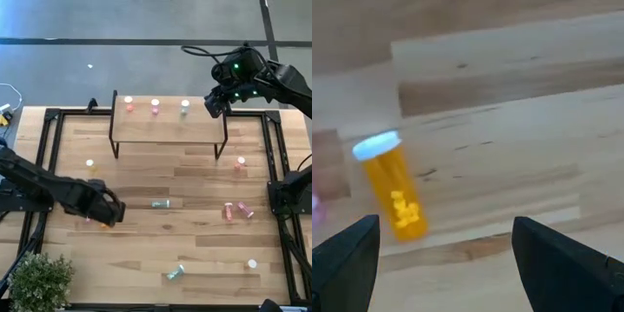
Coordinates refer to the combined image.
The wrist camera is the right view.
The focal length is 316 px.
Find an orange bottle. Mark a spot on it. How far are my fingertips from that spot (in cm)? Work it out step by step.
Where the fingertips would meet: pixel (453, 231), depth ~ 11.0 cm
Orange bottle: pixel (393, 186), depth ~ 19.6 cm
Ahead = object depth - fingertip depth = 19.6 - 11.0 = 8.6 cm
Right of the fingertips ~ -2.9 cm
Down from the fingertips ~ -1.3 cm
Straight-line distance = sqrt(ahead**2 + right**2 + down**2) = sqrt(8.6**2 + (-2.9)**2 + (-1.3)**2) = 9.2 cm
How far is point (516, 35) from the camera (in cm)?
19.5
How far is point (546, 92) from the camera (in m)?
0.20
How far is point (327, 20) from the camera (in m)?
0.18
